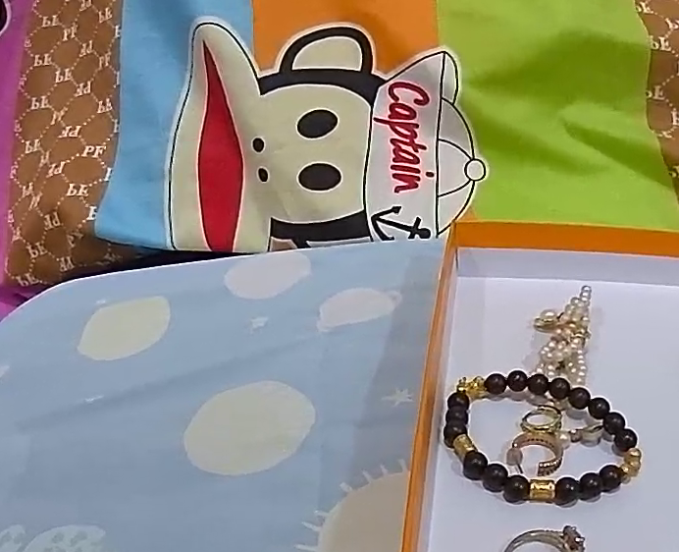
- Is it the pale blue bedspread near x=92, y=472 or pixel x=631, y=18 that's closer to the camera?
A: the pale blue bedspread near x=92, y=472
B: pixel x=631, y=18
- A
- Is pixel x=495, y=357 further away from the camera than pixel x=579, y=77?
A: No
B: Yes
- A
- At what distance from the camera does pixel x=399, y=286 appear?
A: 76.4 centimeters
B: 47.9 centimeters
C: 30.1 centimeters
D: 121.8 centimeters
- C
